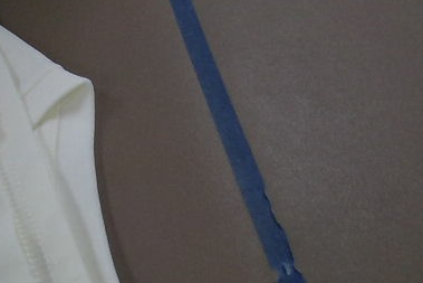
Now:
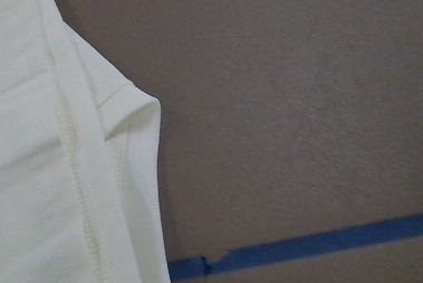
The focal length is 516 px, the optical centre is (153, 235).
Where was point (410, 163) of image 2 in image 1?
out of view
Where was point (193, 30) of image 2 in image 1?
out of view
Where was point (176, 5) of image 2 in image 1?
out of view
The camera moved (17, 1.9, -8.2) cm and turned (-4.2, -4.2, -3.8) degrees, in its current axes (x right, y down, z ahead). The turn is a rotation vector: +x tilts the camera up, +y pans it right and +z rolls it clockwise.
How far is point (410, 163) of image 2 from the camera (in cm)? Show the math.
Same point in image 1: out of view, so can't triangulate
Depth ≈ 22.9 cm
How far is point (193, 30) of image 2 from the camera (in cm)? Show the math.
Same point in image 1: out of view, so can't triangulate
Depth ≈ 28.1 cm
